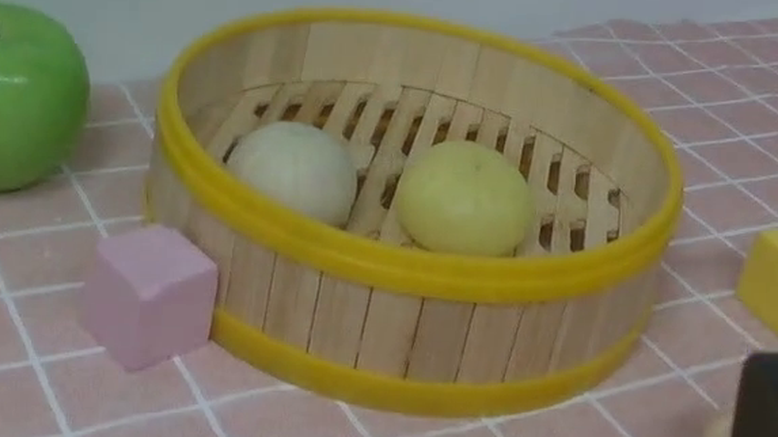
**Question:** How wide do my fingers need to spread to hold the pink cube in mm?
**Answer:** 52

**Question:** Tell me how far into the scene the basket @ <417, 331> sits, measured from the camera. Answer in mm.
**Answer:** 423

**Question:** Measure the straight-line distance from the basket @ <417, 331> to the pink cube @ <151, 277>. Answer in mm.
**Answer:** 94

